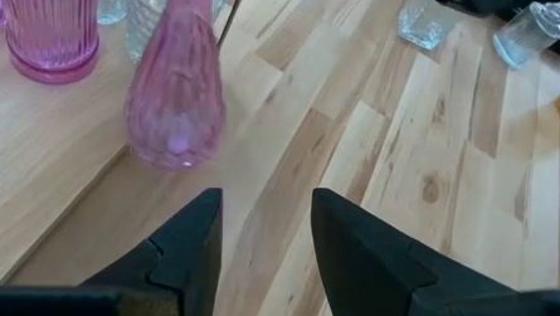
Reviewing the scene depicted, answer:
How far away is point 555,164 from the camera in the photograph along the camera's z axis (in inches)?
21.75

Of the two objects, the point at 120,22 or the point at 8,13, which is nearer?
the point at 8,13

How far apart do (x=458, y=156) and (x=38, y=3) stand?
445 millimetres

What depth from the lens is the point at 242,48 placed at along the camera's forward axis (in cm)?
44.0

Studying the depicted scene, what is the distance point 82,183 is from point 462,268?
256mm

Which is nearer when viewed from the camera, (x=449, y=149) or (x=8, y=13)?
(x=8, y=13)

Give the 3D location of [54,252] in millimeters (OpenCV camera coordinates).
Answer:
(-161, 68, 278)

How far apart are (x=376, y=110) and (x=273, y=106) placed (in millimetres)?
128

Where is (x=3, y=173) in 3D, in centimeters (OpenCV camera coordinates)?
(-18.0, 1.0, 24.7)

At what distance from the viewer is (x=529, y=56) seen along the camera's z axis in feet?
2.021

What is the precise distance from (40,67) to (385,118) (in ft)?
1.159

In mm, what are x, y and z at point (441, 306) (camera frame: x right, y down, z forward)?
(21, 19, 57)

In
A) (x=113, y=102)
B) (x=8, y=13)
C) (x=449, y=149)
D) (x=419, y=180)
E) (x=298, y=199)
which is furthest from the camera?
(x=449, y=149)

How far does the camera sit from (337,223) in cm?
8.7

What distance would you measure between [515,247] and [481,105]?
19.0 centimetres

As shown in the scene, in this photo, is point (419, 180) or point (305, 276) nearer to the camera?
point (305, 276)

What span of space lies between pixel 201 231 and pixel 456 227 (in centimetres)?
41.1

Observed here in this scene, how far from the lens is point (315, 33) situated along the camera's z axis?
498 millimetres

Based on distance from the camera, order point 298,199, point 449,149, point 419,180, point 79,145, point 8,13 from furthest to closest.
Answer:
point 449,149
point 419,180
point 298,199
point 79,145
point 8,13

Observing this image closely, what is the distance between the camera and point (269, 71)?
44.0 centimetres

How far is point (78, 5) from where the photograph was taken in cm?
24.9

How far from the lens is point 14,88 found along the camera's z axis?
0.274m

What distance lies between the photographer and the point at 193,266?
65 millimetres
